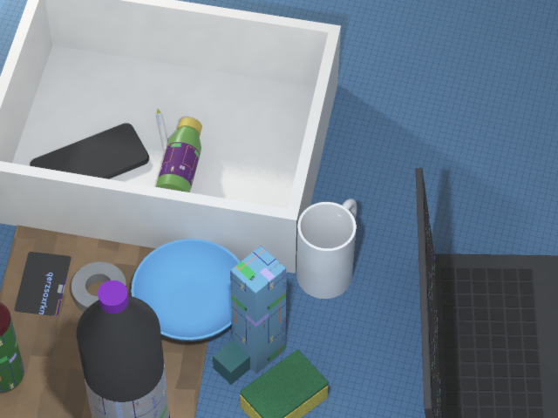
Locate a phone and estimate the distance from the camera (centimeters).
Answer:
(98, 154), 219.1 centimeters

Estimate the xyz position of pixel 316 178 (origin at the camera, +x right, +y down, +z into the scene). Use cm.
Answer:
(4.7, -3.8, 218.0)

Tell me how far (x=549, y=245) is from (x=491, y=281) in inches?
3.95

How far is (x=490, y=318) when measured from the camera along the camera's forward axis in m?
2.060

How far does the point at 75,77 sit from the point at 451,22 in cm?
51.4

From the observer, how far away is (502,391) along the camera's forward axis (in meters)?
2.006

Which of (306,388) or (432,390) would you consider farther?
(306,388)

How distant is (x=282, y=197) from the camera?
7.106 ft

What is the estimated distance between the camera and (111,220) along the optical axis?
6.854 feet

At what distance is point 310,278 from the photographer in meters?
2.056

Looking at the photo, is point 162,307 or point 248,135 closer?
point 162,307

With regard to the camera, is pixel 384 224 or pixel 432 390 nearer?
pixel 432 390

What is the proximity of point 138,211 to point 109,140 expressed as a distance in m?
0.177

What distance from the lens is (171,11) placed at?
86.24 inches

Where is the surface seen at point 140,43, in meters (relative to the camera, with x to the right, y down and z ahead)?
(-0.182, -0.218, 2.259)

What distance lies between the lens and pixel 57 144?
7.249 ft

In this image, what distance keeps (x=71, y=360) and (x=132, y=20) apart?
0.467 m

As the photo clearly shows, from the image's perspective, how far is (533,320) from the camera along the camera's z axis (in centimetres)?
205.8

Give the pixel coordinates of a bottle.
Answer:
[122,356]
